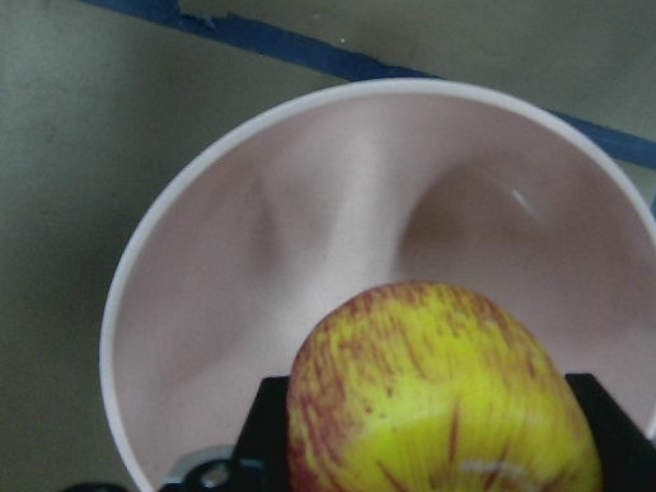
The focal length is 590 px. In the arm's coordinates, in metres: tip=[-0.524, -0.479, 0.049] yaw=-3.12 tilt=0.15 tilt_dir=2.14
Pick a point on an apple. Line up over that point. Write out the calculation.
Apple: pixel (422, 390)
Spot straight below the gripper: (402, 315)
Offset right in the picture: about -0.005 m (measured in the arm's xy plane; from this camera angle, the point appears right of the landing spot)
Offset up in the picture: about 0.019 m (measured in the arm's xy plane; from this camera angle, the point appears below the landing spot)
Picture right, in the arm's axes = (cos(yaw), sin(yaw)) = (cos(-3.12), sin(-3.12)) = (-1.000, -0.022)
Picture up, in the arm's axes = (-sin(yaw), cos(yaw)) = (0.022, -1.000)
Move = offset right * picture right + offset up * picture up = -0.005 * (-1.000, -0.022) + 0.019 * (0.022, -1.000) = (0.005, -0.019) m
New position = tip + move = (-0.524, -0.479) + (0.005, -0.019) = (-0.519, -0.498) m
Distance to move = sqrt(0.005^2 + (-0.019)^2) = 0.01965 m
Lined up already (within 0.02 m)? 0.01965 < 0.02, so yes
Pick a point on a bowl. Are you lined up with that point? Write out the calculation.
Bowl: pixel (355, 187)
Spot straight below the gripper: (402, 315)
Offset right in the picture: about -0.017 m
Offset up in the picture: about 0.048 m
Picture right, in the arm's axes = (cos(yaw), sin(yaw)) = (cos(-3.12), sin(-3.12)) = (-1.000, -0.022)
Picture up, in the arm's axes = (-sin(yaw), cos(yaw)) = (0.022, -1.000)
Move = offset right * picture right + offset up * picture up = -0.017 * (-1.000, -0.022) + 0.048 * (0.022, -1.000) = (0.018, -0.048) m
New position = tip + move = (-0.524, -0.479) + (0.018, -0.048) = (-0.506, -0.527) m
Distance to move = sqrt(0.018^2 + (-0.048)^2) = 0.051 m
Lined up (within 0.02 m)? 0.051 >= 0.02, so no
